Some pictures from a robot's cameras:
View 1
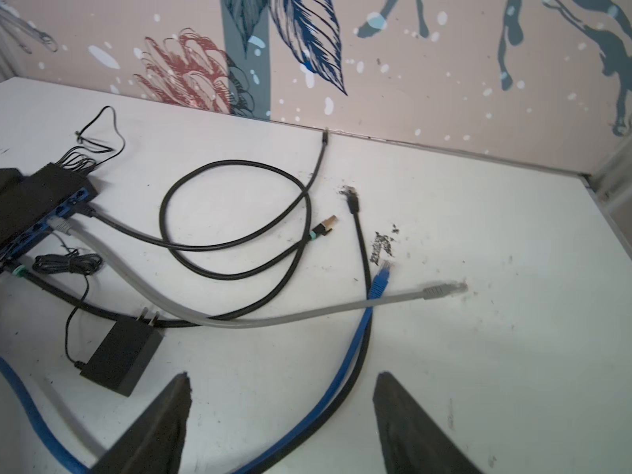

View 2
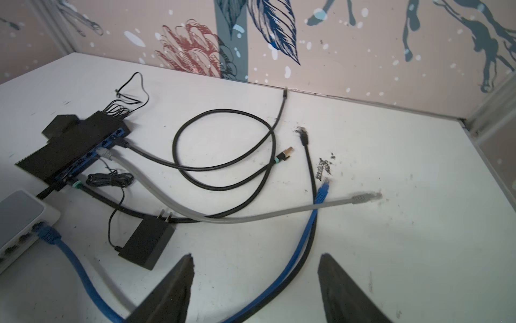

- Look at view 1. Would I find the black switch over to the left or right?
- Left
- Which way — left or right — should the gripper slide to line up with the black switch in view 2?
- Left
